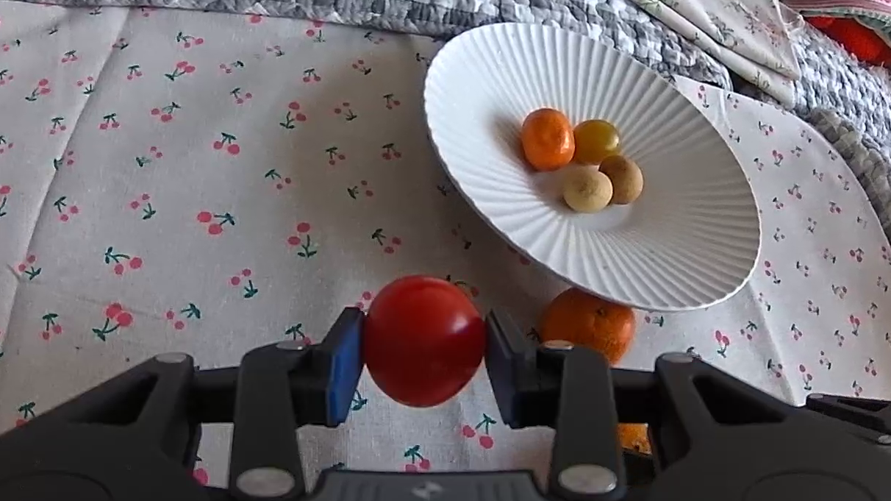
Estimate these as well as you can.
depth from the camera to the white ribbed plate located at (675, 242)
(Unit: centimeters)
Relative to the camera, the white ribbed plate located at (675, 242) sits at a depth of 28.6 cm.
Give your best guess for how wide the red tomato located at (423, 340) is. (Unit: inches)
For the red tomato located at (423, 340), the width is 1.3 in.
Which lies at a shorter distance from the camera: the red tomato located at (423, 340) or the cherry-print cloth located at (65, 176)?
The nearer to the camera, of the red tomato located at (423, 340) and the cherry-print cloth located at (65, 176), is the red tomato.
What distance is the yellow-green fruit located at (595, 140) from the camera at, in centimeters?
The yellow-green fruit located at (595, 140) has a depth from the camera of 31.4 cm.
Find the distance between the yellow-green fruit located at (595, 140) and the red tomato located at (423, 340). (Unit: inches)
Taking depth into account, the yellow-green fruit located at (595, 140) and the red tomato located at (423, 340) are 8.5 in apart.
